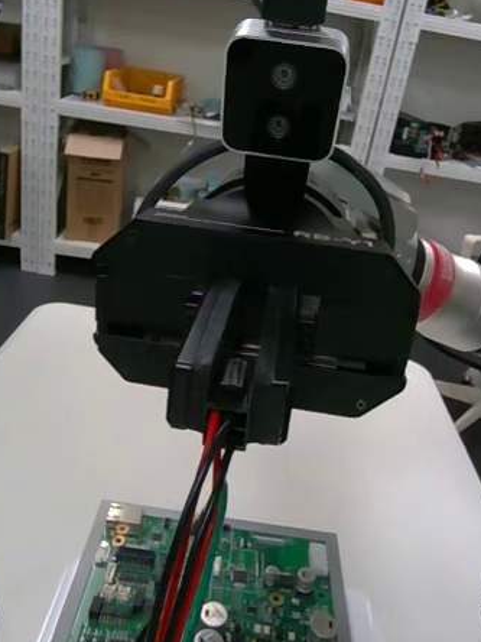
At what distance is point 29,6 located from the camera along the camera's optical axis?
2153mm

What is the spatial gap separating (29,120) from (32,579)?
7.209ft

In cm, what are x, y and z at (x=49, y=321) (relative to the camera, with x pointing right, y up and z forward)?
(-33.5, -0.1, 100.4)

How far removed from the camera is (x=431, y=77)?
2.579m

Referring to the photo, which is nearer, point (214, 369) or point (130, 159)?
point (214, 369)

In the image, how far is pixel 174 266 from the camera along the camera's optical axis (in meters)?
0.208

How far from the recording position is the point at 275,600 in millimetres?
401

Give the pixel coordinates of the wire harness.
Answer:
[194,524]

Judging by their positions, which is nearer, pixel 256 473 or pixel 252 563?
pixel 252 563

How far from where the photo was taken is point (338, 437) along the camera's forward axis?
835 mm

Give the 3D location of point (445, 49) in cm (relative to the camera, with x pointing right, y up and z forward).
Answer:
(93.9, 124.2, 252.1)

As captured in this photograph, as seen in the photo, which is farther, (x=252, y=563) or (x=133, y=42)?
(x=133, y=42)

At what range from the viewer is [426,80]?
8.483 ft

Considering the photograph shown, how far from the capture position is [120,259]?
209mm

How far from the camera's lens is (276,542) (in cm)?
44.4

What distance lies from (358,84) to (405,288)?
7.834ft

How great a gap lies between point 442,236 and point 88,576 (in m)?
2.704

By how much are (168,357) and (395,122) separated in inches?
93.12
